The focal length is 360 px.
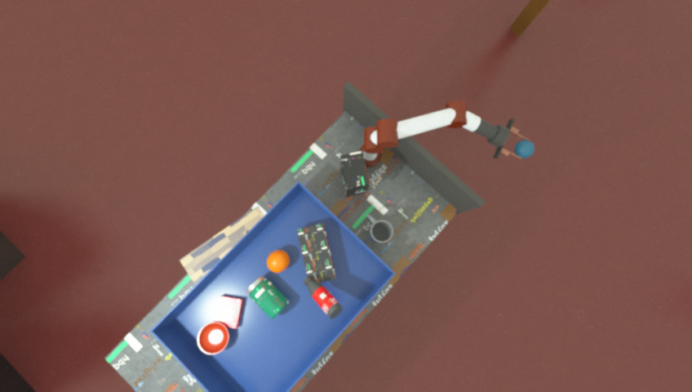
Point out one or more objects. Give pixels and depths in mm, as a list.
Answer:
- box (354, 173): 1047 mm
- bottle (323, 297): 1027 mm
- jar (267, 296): 1081 mm
- ball (524, 149): 1100 mm

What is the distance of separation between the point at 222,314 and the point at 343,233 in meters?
0.454

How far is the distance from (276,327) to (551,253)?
1.498 meters

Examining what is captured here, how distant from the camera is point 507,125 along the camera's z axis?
1109 millimetres

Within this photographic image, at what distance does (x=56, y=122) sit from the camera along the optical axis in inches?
76.43

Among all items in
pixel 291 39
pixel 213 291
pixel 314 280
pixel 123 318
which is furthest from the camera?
pixel 291 39

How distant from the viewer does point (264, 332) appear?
3.726ft

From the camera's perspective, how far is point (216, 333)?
1111 mm

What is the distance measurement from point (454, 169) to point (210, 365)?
1.464m

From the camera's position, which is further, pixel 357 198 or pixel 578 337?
pixel 578 337

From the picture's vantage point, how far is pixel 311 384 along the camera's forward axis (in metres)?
1.765

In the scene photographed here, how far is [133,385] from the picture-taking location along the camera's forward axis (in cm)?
110.9

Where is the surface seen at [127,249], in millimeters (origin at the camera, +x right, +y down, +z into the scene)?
(-1122, 275, 1847)

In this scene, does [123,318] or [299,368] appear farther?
[123,318]

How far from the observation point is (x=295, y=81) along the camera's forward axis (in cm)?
200.1

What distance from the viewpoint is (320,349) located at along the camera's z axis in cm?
108.4

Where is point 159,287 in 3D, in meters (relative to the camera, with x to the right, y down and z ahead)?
(-0.945, 0.465, 1.821)

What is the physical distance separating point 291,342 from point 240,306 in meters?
0.197
